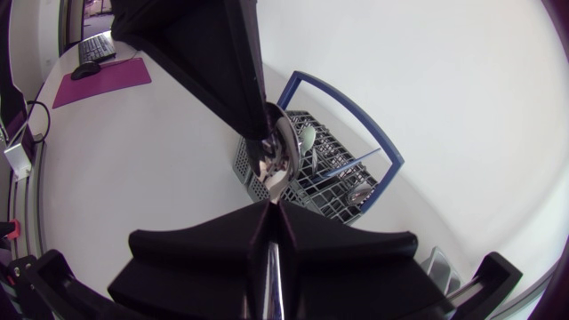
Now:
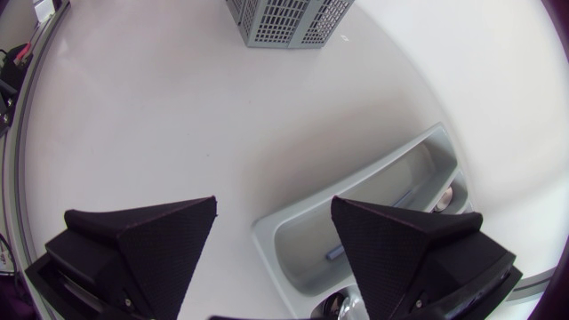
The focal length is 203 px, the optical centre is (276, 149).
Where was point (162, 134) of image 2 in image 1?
out of view
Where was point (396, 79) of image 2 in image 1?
[396, 212]
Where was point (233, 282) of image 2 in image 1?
out of view
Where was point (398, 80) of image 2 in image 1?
[397, 211]
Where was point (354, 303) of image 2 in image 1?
out of view
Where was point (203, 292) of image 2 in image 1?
out of view
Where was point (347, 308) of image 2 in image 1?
out of view
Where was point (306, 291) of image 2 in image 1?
out of view
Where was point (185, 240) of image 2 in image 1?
on the gripper
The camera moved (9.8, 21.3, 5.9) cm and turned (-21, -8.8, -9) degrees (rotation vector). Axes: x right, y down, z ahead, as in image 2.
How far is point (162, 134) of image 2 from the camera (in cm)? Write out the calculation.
In image 1: out of view, so can't triangulate
Depth ≈ 18.4 cm
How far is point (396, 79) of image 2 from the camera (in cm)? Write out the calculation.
In image 1: (396, 212)
Lens distortion: too large to triangulate
Depth ≈ 37.7 cm
